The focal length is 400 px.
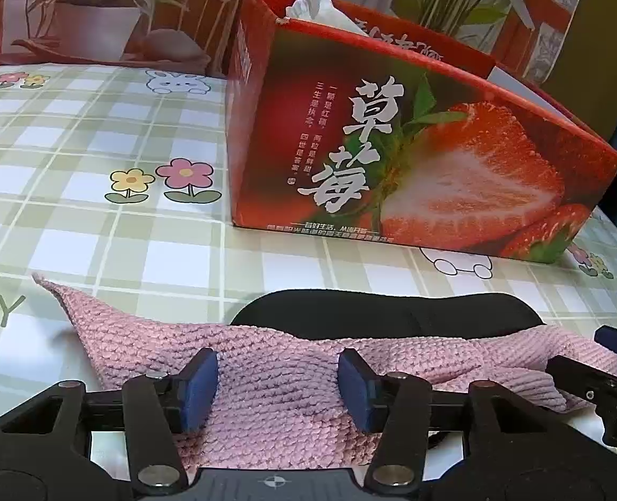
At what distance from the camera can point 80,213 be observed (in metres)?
0.204

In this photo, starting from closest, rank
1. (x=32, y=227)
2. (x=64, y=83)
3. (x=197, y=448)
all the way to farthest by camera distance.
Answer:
(x=197, y=448), (x=32, y=227), (x=64, y=83)

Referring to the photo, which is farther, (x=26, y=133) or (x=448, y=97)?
(x=26, y=133)

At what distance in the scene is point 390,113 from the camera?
202mm

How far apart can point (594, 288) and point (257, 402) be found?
35.8cm

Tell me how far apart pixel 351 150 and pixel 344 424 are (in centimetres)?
14.5

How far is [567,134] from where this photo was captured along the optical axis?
21.8 cm

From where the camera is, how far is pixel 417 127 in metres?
0.207

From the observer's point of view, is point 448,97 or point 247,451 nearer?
point 247,451

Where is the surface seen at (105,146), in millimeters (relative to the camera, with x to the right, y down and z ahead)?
(-151, -80, 259)

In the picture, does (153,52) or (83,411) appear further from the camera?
(153,52)

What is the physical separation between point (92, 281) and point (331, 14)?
285 millimetres

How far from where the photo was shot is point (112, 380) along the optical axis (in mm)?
121

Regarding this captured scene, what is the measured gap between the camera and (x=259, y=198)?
22.7 cm

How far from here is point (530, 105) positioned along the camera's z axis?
0.663ft

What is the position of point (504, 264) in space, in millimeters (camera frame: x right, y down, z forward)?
(160, 10, 291)

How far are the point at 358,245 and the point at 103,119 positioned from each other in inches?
9.23

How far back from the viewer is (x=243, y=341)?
0.481 feet

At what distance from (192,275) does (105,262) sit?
48mm

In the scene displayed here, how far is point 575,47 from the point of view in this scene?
0.497m

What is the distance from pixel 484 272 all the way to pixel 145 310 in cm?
23.3

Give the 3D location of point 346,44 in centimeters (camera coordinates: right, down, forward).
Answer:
(2.0, -10.2, 17.4)

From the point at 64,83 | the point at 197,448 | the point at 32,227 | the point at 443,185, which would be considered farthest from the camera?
the point at 64,83
